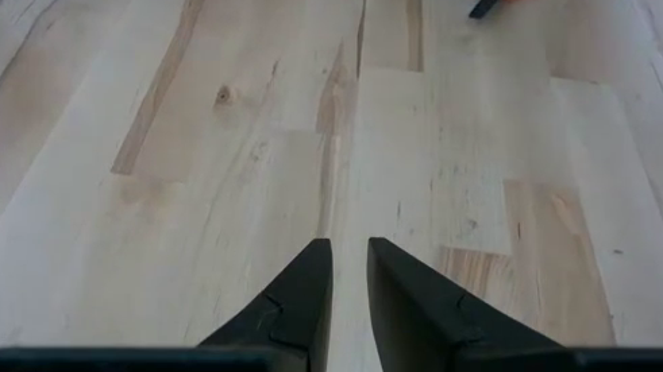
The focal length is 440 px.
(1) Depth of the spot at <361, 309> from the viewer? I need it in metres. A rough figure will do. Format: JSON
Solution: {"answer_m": 0.21}
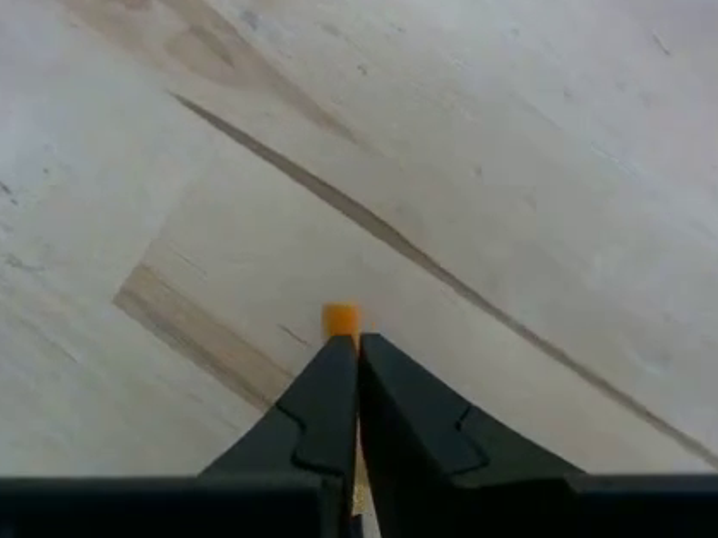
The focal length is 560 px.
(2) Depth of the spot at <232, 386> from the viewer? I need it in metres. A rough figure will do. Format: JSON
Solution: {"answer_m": 0.12}
